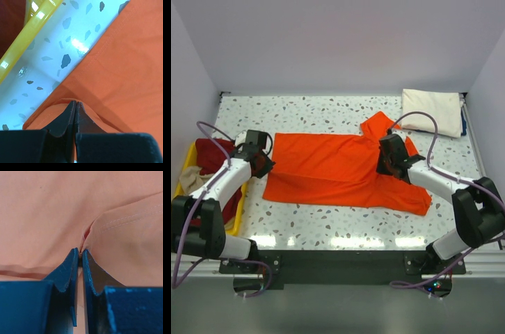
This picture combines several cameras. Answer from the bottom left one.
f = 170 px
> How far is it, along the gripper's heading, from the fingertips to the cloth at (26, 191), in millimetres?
82 mm
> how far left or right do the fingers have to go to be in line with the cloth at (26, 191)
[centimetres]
left 6.4 cm
